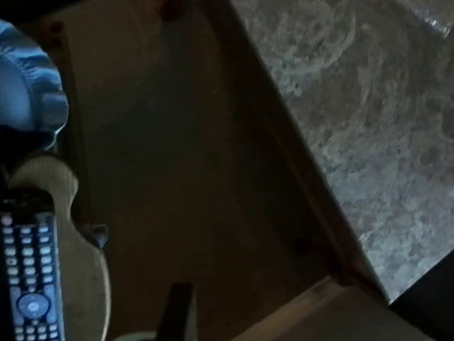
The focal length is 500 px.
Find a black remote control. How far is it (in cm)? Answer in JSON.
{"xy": [28, 227], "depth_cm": 43.0}
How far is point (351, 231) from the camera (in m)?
0.672
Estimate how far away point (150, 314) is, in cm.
123.1
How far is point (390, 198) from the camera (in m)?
0.670
